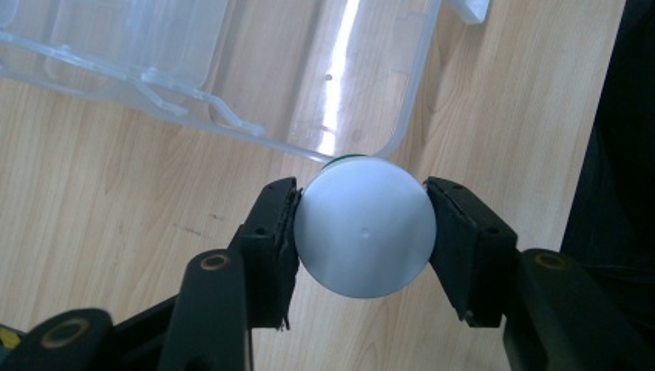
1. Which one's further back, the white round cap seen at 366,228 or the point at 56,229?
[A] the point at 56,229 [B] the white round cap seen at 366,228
[A] the point at 56,229
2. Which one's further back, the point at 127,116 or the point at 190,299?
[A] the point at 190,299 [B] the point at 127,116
[B] the point at 127,116
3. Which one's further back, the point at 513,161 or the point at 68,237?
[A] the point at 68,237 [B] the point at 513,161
[A] the point at 68,237
